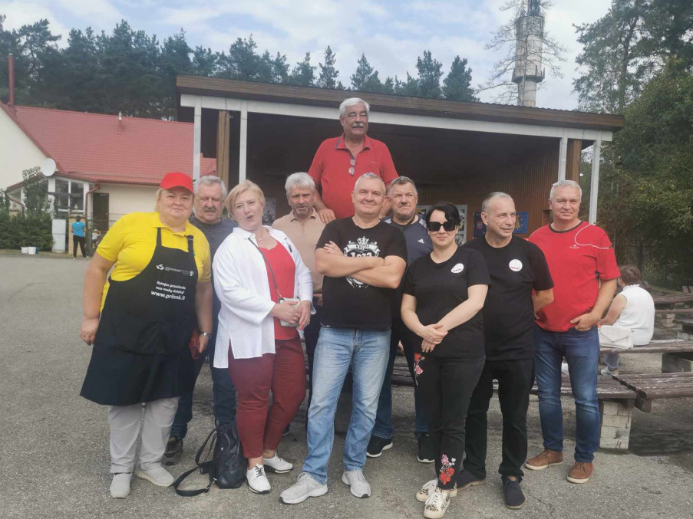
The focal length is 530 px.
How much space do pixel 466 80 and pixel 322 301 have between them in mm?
56673

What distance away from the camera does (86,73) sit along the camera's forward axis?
47.2m

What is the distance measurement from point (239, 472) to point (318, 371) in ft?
2.56

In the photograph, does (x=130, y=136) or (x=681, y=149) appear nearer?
(x=681, y=149)

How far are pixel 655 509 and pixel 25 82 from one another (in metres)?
56.2

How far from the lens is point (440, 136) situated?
376 inches

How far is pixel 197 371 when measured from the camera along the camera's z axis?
11.4 feet

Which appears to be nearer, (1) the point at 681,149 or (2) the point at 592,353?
(2) the point at 592,353

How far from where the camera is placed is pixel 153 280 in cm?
297

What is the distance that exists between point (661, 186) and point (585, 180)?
15.1 metres

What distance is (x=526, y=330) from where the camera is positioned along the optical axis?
309 centimetres

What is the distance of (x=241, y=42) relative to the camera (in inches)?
2205

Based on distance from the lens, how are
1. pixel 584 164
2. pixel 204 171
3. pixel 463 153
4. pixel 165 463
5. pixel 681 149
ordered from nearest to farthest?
pixel 165 463
pixel 463 153
pixel 681 149
pixel 204 171
pixel 584 164

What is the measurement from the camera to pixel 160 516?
111 inches

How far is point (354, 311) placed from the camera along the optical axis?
3.08 meters

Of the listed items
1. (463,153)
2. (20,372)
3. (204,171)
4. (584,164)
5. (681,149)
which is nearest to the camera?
(20,372)

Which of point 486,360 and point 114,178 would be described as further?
point 114,178

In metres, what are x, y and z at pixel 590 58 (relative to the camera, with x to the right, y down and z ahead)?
(14.03, -11.55, 30.18)

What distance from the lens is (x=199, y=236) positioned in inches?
127

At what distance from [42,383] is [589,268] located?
16.3ft

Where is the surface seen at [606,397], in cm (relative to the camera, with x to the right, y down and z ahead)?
(190, 101, 380)

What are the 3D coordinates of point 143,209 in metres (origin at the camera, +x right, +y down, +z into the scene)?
(-9.84, -2.41, 25.71)

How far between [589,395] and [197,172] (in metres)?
6.55
